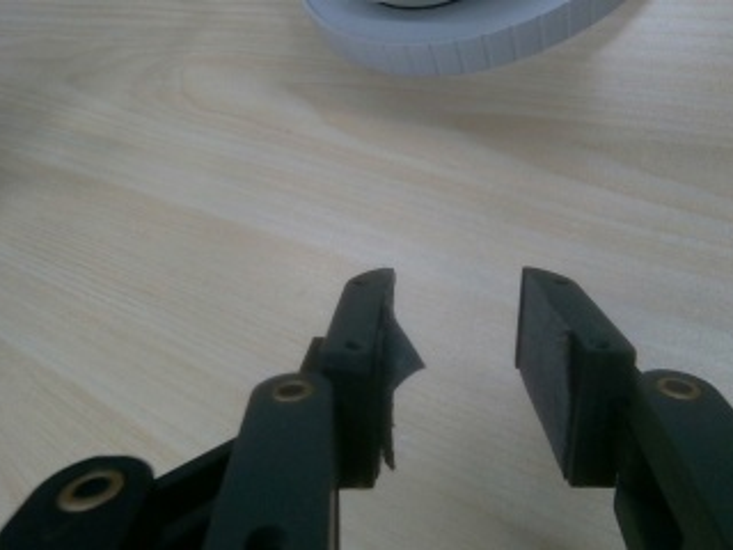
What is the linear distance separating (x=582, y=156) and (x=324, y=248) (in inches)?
3.73

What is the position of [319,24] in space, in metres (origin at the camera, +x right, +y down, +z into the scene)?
(-0.020, -0.109, 0.219)

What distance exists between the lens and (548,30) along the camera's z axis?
0.582 feet

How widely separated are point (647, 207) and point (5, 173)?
0.314m

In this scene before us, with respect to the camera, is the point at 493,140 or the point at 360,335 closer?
the point at 360,335

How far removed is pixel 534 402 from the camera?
92 millimetres

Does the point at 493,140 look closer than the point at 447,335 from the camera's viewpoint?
No

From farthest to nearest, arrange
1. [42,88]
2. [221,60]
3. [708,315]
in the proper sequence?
1. [42,88]
2. [221,60]
3. [708,315]

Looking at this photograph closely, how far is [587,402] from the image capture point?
2.80 inches

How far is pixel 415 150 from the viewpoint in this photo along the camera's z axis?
18.6 centimetres

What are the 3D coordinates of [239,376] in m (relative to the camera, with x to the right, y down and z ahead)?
(-0.043, 0.035, 0.176)

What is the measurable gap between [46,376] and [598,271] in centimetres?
21.2

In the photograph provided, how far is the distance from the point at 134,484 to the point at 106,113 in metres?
0.265

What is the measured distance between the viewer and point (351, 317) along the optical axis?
0.085 meters

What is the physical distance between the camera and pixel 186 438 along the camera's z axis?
17.4cm

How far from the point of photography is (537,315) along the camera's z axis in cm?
9.0

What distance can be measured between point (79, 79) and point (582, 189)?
28.7cm

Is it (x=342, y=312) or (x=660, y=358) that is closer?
(x=342, y=312)

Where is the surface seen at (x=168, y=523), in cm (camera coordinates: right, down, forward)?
(-2.4, 3.1, 6.3)

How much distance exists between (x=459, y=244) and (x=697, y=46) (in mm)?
105

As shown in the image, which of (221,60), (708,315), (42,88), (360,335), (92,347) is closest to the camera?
(360,335)

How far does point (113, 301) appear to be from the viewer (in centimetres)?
21.4

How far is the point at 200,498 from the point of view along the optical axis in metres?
0.066
